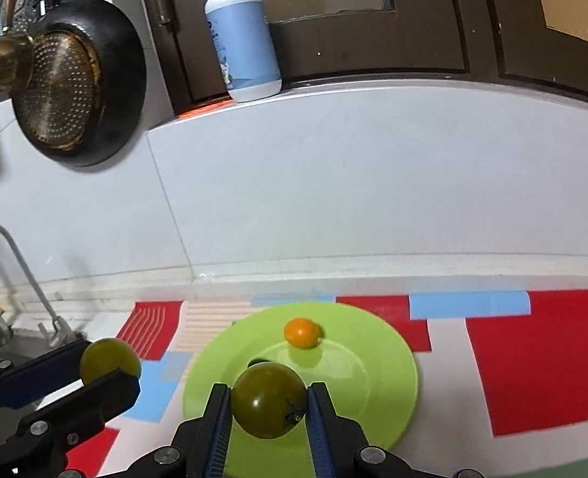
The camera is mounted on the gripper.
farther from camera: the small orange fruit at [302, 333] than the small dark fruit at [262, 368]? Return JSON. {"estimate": true}
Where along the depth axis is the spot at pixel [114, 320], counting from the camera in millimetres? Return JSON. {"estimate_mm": 450}
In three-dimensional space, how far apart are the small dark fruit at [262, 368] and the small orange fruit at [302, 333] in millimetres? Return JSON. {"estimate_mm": 222}
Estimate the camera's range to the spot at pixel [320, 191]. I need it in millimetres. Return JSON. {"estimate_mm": 350}
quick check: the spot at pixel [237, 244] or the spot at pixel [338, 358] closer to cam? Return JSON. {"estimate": "spot at pixel [338, 358]"}
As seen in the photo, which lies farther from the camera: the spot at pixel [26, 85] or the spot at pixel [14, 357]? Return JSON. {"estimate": "spot at pixel [14, 357]"}
